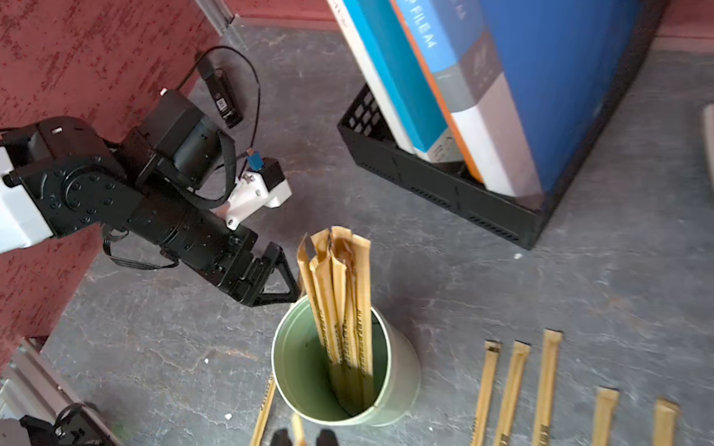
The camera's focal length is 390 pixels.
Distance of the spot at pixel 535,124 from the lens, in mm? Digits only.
389
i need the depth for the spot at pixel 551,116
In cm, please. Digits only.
40.2
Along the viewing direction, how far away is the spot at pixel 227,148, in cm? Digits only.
35.3
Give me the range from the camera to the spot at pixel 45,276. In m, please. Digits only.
0.652
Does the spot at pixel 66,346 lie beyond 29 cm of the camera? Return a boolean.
true
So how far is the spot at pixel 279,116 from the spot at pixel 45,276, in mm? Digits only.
516
